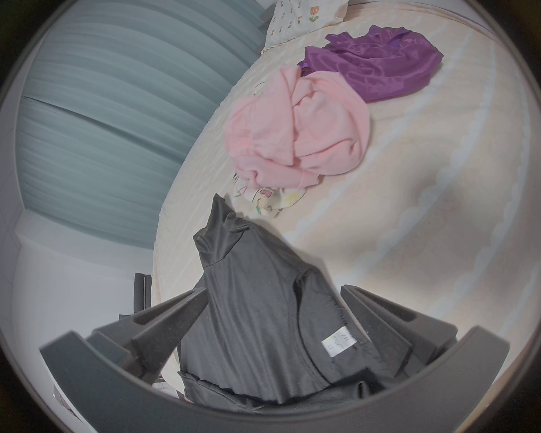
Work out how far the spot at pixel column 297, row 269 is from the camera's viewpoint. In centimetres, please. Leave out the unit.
14.0
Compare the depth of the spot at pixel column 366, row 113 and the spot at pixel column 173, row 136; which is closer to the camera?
spot at pixel column 366, row 113
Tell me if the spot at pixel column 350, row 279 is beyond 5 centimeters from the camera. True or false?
True.
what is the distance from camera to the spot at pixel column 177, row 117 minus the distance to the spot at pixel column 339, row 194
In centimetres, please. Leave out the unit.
83.7
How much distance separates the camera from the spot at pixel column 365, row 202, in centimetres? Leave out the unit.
13.4
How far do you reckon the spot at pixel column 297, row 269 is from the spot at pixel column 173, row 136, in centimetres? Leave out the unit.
154.7
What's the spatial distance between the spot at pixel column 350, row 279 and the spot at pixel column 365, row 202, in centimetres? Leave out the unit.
7.8
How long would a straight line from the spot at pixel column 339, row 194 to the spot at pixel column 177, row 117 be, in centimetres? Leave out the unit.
148.4
